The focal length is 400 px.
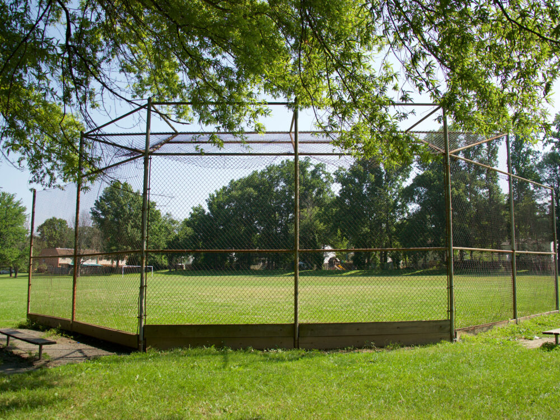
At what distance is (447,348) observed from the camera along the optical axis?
6.39 metres

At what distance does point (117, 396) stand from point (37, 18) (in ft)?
17.0

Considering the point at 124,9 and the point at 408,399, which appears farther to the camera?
the point at 124,9

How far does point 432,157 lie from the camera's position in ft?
18.3

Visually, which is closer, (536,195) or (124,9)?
(124,9)

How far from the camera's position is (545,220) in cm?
1166

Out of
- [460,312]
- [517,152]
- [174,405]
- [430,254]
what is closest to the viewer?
[174,405]

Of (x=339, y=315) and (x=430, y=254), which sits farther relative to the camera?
(x=339, y=315)

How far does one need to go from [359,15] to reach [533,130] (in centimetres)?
337

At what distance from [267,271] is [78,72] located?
16.3 feet

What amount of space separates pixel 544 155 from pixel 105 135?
2467 inches

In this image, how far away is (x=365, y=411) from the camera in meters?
3.91

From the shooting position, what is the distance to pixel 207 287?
824 inches

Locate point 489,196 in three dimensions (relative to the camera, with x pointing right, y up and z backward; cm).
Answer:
(598, 37, -1131)

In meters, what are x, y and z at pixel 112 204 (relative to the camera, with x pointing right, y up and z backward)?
(-3.59, 0.11, -8.68)

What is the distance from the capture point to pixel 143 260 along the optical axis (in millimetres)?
6708

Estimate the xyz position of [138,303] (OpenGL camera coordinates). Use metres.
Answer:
(-2.77, -1.83, -7.87)

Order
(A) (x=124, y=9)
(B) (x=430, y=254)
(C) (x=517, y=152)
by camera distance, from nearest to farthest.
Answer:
(A) (x=124, y=9), (B) (x=430, y=254), (C) (x=517, y=152)

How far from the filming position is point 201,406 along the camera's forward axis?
417cm

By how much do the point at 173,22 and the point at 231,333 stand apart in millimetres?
5191

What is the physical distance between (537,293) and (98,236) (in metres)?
11.4

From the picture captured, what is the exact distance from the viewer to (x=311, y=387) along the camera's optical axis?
15.2ft

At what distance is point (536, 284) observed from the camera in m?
10.6
